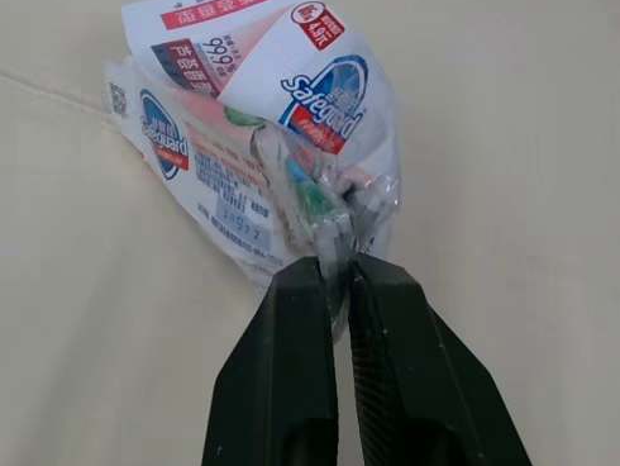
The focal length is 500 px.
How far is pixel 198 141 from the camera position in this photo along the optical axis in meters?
0.127

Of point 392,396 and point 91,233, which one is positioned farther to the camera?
point 91,233

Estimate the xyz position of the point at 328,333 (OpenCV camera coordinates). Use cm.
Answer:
(0.3, 1.4, 7.0)

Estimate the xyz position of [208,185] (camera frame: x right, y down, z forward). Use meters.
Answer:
(-0.027, -0.012, 0.129)

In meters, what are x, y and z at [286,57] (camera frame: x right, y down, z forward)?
(-0.006, -0.043, 0.123)

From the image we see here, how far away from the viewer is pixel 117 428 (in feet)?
0.392

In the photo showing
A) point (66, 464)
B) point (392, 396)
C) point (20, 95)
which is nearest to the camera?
point (392, 396)

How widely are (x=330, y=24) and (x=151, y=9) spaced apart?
5.4 cm

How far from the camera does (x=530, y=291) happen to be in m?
0.169

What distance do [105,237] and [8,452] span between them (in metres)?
0.062

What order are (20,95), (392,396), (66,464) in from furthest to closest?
(20,95)
(66,464)
(392,396)

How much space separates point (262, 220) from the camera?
118mm

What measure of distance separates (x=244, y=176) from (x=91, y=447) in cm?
7.5

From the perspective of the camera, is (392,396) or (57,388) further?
(57,388)

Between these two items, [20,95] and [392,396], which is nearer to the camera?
[392,396]

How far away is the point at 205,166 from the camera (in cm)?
12.8

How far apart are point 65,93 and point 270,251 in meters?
0.110

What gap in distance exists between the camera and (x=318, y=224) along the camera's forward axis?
9.3 cm

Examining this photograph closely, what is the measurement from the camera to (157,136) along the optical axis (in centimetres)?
13.9

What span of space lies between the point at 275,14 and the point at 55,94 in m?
0.092

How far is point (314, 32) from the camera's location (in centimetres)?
12.5

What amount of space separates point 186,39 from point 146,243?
60mm

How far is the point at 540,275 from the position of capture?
0.174 meters
